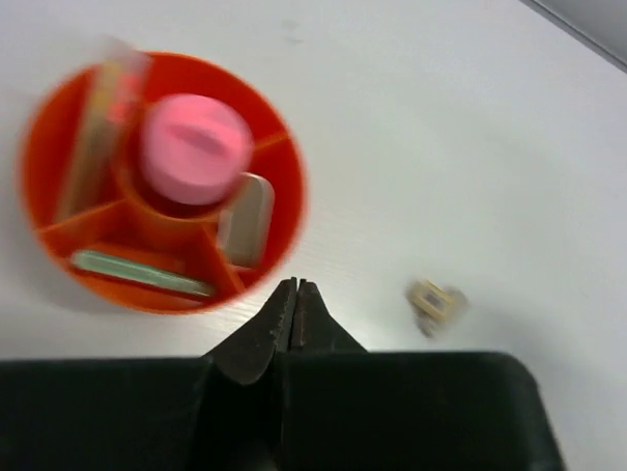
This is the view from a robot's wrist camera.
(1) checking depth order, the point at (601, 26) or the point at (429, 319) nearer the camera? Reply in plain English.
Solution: Looking at the point at (601, 26) and the point at (429, 319), the camera sits closer to the point at (429, 319).
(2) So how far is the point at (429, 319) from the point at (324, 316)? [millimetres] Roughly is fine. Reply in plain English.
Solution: The point at (429, 319) and the point at (324, 316) sit about 286 mm from each other.
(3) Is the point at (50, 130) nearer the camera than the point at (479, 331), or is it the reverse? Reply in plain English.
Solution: Between the point at (50, 130) and the point at (479, 331), the one that comes first in depth is the point at (50, 130).
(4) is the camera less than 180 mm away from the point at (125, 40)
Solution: no
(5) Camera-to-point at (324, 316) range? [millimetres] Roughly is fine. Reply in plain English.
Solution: The camera's distance to the point at (324, 316) comes out to 105 mm.
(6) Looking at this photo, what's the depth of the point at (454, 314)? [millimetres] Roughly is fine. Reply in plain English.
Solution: The estimated depth of the point at (454, 314) from the camera is 381 mm.
